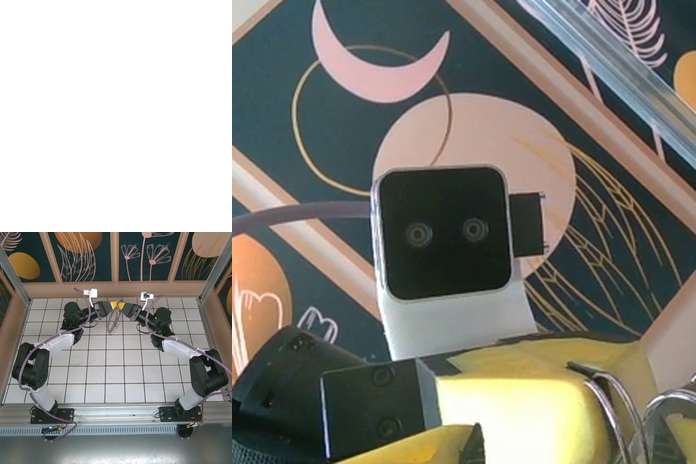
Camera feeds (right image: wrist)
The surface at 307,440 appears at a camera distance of 236 mm.
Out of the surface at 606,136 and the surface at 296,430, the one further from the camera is the surface at 606,136.
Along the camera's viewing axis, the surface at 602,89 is 763 mm out.
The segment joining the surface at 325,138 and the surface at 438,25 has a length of 199 mm.
